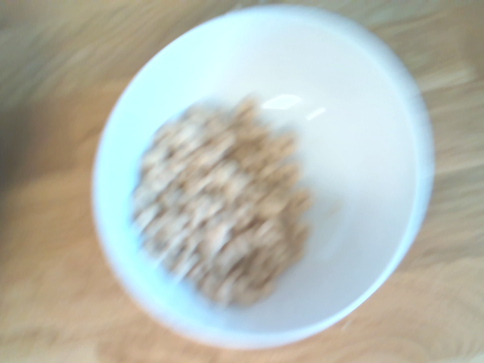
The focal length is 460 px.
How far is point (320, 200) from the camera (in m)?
0.261
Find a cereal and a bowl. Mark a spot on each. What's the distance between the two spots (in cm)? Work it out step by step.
Cereal: pixel (222, 226), depth ≈ 24.7 cm
Bowl: pixel (363, 152), depth ≈ 25.2 cm
Gap in the image plane ≈ 8.7 cm
Depth gap = 25.2 - 24.7 = 0.5 cm
Distance = sqrt(gap in the image plane^2 + depth gap^2) = sqrt(8.7^2 + 0.5^2) = 8.7 cm
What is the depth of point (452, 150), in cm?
27.0
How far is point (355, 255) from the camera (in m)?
0.234
